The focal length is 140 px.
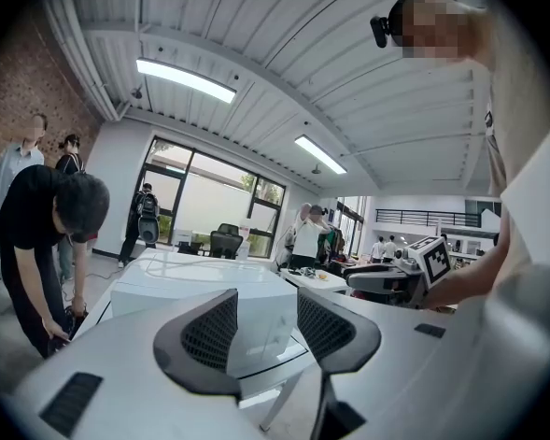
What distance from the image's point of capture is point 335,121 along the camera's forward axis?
179.4 cm

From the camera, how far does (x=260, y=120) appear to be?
2120 mm

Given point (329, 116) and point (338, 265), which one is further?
point (338, 265)

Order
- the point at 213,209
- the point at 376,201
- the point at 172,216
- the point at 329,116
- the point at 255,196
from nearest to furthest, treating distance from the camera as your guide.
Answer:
1. the point at 329,116
2. the point at 172,216
3. the point at 213,209
4. the point at 255,196
5. the point at 376,201

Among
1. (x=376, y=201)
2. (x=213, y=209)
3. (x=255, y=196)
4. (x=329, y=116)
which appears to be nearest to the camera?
(x=329, y=116)

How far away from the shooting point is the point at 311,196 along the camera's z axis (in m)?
4.663

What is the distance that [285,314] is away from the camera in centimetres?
35.6

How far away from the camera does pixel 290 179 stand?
13.010ft

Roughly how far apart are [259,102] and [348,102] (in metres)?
1.241

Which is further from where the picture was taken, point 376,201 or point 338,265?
point 376,201

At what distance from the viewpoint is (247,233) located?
3139mm

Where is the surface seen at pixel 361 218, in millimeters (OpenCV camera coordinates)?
(3816, -79, 5687)

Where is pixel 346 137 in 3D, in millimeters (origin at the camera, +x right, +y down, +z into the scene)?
(1231, -1391, 2062)

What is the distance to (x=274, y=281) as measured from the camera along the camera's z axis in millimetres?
431

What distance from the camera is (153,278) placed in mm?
254

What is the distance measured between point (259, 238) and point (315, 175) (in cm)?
246.9

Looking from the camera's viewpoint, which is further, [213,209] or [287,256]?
[213,209]

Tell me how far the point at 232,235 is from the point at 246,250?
94.2cm

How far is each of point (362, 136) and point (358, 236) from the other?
16.379 ft

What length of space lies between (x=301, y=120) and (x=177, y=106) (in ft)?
7.283

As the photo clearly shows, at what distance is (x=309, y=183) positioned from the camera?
4.386m

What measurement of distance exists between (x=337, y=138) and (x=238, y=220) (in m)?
2.865

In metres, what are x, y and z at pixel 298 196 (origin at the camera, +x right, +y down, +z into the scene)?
(0.735, -0.733, 4.363)
